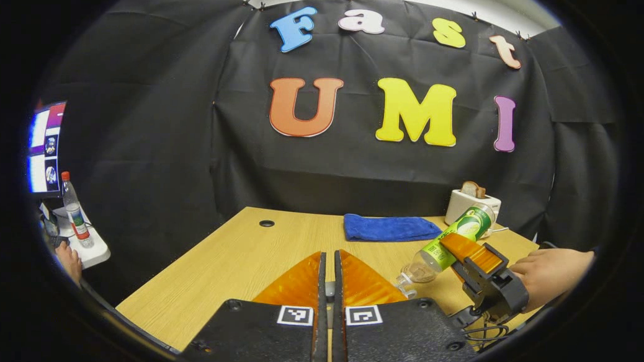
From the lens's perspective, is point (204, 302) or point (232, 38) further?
point (232, 38)

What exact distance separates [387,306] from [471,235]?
0.23m

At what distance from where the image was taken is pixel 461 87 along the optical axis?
0.61m

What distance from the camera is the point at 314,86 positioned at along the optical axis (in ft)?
2.44

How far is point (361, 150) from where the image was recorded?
72.6 cm

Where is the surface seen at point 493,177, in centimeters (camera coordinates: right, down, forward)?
(75.9, -0.7, 63.6)

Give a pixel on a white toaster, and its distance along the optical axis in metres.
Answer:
(458, 204), 0.588 metres

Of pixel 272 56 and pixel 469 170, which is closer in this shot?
pixel 469 170

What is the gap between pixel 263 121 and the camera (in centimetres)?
77.3

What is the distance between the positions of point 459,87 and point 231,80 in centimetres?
104.1

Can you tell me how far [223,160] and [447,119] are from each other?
98.0 centimetres

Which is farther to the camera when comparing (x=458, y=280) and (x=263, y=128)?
(x=263, y=128)

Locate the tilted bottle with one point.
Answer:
[438, 252]

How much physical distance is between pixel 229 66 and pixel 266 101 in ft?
1.08

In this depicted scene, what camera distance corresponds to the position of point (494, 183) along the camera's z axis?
2.096ft

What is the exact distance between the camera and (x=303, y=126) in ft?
2.48

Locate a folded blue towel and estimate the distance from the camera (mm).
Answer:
[388, 228], 616 mm

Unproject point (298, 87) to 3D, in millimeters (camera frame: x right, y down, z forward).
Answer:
(-105, -452, 752)

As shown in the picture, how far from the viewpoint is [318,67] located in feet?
2.41

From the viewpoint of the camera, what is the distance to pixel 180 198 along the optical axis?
0.67 metres
